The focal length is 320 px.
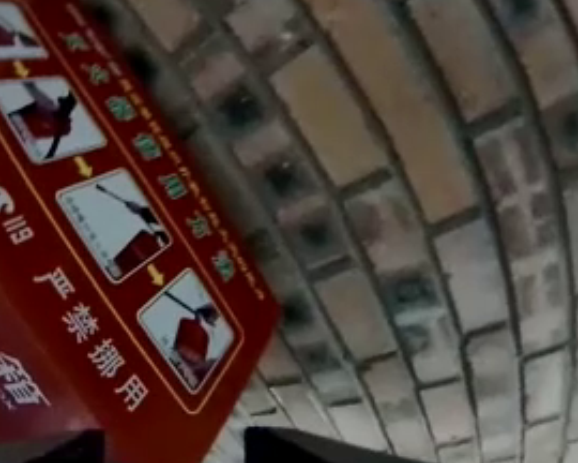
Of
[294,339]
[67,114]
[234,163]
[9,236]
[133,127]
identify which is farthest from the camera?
[294,339]

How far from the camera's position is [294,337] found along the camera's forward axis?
1.213 ft

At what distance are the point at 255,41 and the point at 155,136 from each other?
0.115 meters

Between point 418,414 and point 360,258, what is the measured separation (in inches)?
9.26

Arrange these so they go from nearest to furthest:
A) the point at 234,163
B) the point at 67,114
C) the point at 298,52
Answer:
the point at 67,114 < the point at 298,52 < the point at 234,163

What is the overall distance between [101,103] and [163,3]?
0.414 feet

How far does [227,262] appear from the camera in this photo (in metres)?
0.251

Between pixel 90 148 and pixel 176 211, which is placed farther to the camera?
pixel 176 211

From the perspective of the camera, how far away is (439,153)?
0.271m

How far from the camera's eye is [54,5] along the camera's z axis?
19.6 cm

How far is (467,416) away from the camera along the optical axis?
0.370 m

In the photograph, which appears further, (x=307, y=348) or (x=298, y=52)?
(x=307, y=348)

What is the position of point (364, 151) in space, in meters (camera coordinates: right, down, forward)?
(0.064, -0.067, 0.281)

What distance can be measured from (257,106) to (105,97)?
0.415 ft

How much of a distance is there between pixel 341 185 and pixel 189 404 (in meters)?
0.216

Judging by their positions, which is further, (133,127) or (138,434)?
(133,127)

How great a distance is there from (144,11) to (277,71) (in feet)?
0.445

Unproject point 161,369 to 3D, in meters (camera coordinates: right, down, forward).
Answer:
(-0.068, 0.077, 0.158)

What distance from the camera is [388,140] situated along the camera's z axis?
274 millimetres

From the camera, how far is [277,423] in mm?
440

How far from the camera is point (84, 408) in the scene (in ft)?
0.382

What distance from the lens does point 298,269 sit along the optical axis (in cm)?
33.4

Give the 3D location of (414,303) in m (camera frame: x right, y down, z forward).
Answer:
(0.126, 0.068, 0.326)
